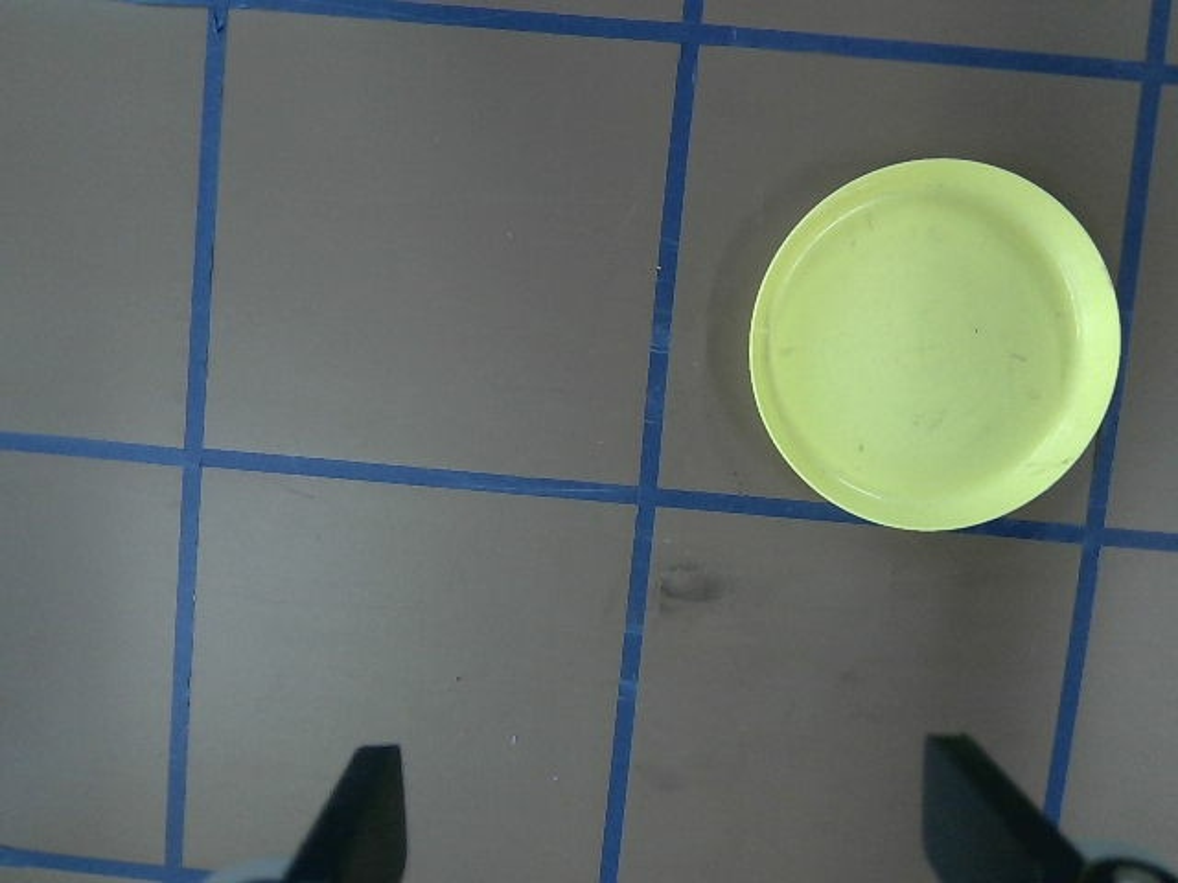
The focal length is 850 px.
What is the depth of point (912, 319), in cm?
44.0
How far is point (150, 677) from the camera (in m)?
0.468
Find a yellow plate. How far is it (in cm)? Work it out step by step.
Location: (934, 341)
Endpoints: (802, 476), (1068, 211)
Apparent size = sqrt((1068 - 802)^2 + (476 - 211)^2) = 375 px
Actual size ≈ 18.5 cm
Distance from the camera = focal length * actual size / apparent size = 850 * 18.5 / 375 = 41.9 cm
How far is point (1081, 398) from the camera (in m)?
0.435
